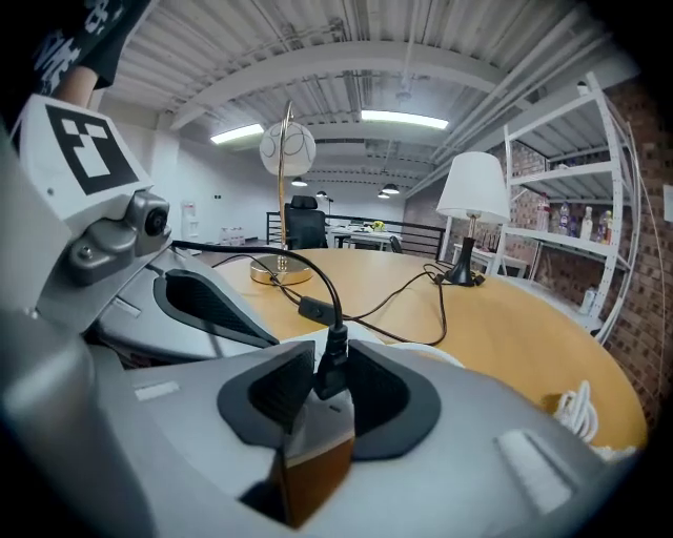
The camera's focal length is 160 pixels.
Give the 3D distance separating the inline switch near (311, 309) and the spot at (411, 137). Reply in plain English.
In the real scene, the inline switch near (311, 309) and the spot at (411, 137) are separated by 3.31 meters, point to point.
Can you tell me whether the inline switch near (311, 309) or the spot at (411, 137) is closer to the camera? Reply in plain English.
Between the inline switch near (311, 309) and the spot at (411, 137), the one closer to the camera is the inline switch near (311, 309).
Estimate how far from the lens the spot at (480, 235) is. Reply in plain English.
By my estimate, the spot at (480, 235) is 1.81 meters from the camera.
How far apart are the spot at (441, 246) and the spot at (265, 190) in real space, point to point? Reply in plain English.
As the crow flies, the spot at (441, 246) to the spot at (265, 190) is 5.22 meters.
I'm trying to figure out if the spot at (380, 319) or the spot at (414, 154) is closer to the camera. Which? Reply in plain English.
Of the spot at (380, 319) and the spot at (414, 154), the one in front from the camera's view is the spot at (380, 319).
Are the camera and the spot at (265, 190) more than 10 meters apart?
no
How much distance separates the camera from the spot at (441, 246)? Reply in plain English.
The depth of the spot at (441, 246) is 2.84 meters.
